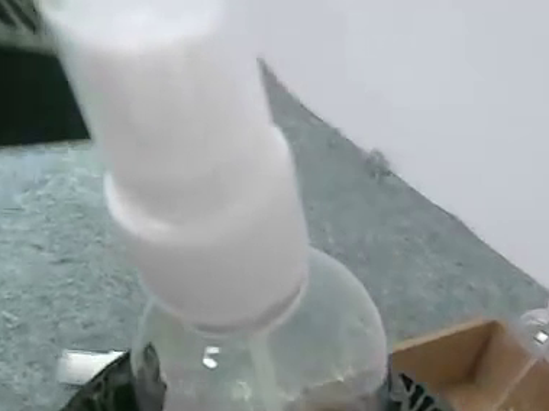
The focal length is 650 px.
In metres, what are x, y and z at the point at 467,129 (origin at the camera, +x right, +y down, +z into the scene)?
(0.170, -0.067, 0.578)

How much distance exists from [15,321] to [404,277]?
11.10 inches

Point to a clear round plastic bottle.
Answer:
[257,397]

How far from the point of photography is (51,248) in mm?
439

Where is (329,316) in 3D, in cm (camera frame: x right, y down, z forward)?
(0.9, 1.8, 10.7)

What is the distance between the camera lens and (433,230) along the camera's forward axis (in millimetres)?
574

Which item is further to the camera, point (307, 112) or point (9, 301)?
point (307, 112)

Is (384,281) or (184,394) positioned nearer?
(184,394)

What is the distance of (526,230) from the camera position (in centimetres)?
55.0

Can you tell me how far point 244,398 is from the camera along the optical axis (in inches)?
4.17

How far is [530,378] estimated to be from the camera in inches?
14.86

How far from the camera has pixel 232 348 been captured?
103mm

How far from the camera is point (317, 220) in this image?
1.783 feet

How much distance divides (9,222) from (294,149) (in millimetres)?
284

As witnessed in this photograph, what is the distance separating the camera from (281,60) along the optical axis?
75.6 centimetres

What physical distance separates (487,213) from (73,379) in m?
0.38

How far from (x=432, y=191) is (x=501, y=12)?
0.17 m
